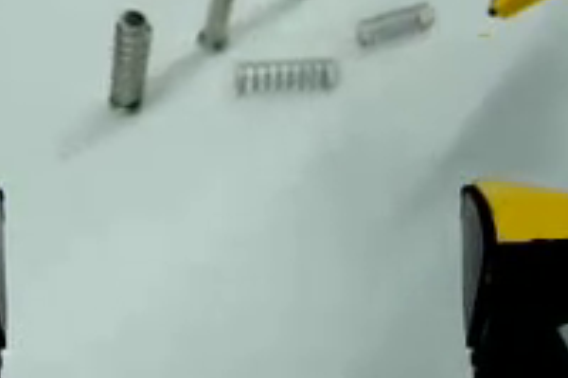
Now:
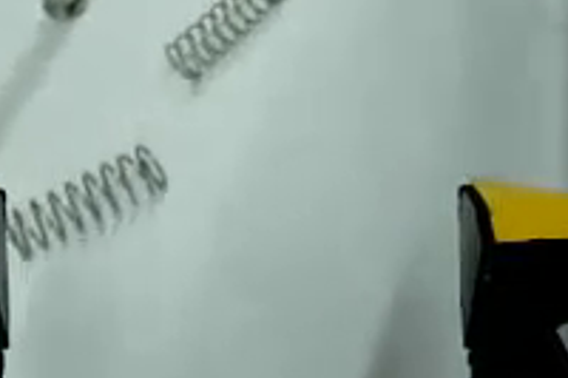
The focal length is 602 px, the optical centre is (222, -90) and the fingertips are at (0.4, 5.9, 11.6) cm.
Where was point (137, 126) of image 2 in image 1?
[329, 56]
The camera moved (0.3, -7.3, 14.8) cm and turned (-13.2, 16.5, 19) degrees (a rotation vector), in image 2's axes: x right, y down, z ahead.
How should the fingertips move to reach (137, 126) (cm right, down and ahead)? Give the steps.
Same point in image 1: (329, 56)
Lens distortion: significant, but it mostly cancels in the depth
With the camera's turn undone = (329, 56) rotated by (13.2, -16.5, -19) degrees = (174, -98)
Shift in y = -98 − 126 = -224 px
Pixels from centre = -98 − (-90) = -8 px
Depth = (focal length × move down − pixels from centre × move ahead) / shift = (602 × (-7.3) − (-8) × 14.8) / (-224) = (-4394.6 − (-118.4)) / (-224) = -4276.2 / (-224) = 19.1 cm
Right of the camera ≈ -2.8 cm
Down from the camera ≈ 7.2 cm
From the fingertips = (right, down, depth) − fingertips = (-2.8, 7.2, 19.1) − (0.4, 5.9, 11.6) = (-3.2, 1.3, 7.5) cm
If I closed now, would that point be between the fingertips? no
